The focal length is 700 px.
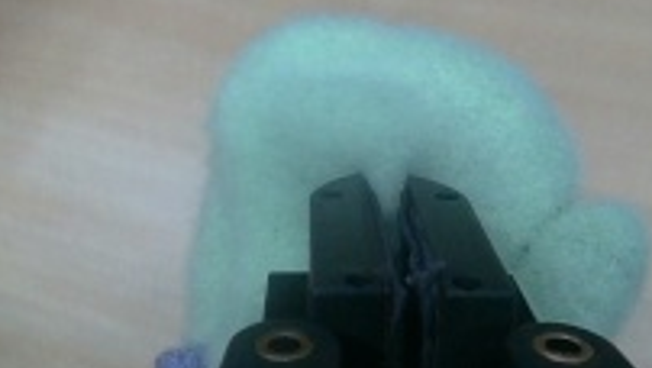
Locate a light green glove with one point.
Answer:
(356, 111)

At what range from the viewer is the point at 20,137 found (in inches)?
8.54

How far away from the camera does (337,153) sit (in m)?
0.11

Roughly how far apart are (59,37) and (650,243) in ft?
0.64

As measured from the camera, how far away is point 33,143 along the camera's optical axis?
21.5 cm

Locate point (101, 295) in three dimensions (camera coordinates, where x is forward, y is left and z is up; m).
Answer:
(0.184, 0.060, -0.030)

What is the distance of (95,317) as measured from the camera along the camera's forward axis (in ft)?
0.59

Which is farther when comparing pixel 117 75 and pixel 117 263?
pixel 117 75

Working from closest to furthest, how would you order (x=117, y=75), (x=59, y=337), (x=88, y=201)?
(x=59, y=337) < (x=88, y=201) < (x=117, y=75)

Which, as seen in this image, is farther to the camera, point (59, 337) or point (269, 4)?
point (269, 4)

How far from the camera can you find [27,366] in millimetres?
175

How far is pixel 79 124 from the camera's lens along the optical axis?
0.717 ft

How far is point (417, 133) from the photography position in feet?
0.34

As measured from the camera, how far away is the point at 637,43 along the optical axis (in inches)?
8.67

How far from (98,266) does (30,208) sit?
3.1 cm

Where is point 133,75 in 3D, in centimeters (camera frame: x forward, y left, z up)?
(22.8, 6.3, 3.5)

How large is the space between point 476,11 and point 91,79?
0.13 m
